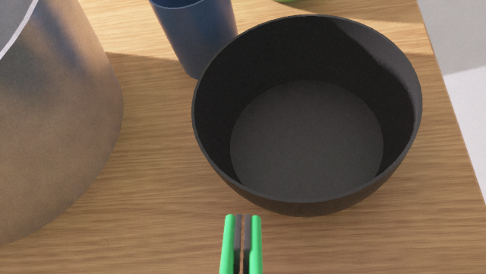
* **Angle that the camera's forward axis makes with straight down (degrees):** 32
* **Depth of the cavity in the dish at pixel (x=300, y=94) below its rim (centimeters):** 4.7
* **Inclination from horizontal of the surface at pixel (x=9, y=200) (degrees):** 83
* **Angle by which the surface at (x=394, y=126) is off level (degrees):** 74
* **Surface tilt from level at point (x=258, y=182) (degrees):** 0
